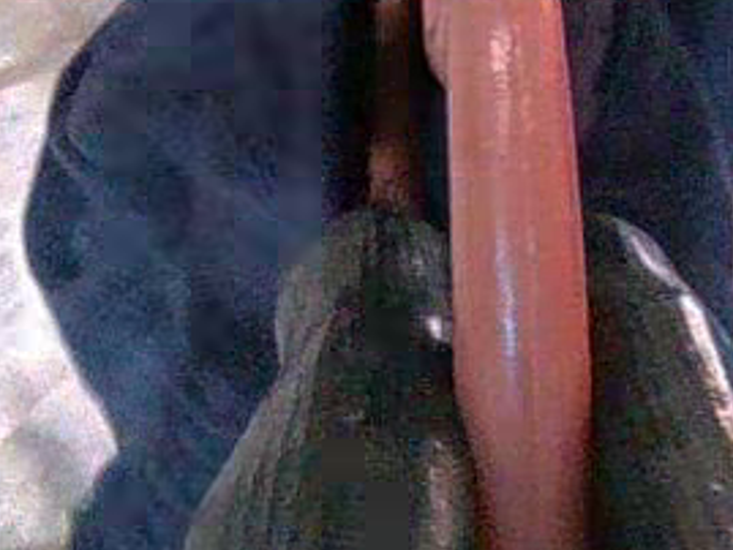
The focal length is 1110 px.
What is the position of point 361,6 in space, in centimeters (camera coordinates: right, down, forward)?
(-0.1, -2.6, 10.4)

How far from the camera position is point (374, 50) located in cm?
10.5

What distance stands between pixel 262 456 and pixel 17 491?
0.831 metres

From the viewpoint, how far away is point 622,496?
6.1 cm

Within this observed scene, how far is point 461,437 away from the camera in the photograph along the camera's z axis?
65mm

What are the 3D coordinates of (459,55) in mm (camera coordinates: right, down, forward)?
(6, -14, 72)

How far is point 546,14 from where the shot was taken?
72 millimetres

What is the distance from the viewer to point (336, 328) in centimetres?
6.9

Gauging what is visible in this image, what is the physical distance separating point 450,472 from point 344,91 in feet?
0.178

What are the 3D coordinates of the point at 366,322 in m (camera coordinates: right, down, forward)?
(0.000, 0.003, 0.069)

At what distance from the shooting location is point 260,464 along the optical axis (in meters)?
0.063

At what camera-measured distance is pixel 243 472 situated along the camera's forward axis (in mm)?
64

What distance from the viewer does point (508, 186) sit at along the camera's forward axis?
0.224 ft

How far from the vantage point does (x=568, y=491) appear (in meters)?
0.065

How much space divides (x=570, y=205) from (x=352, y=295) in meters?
0.015
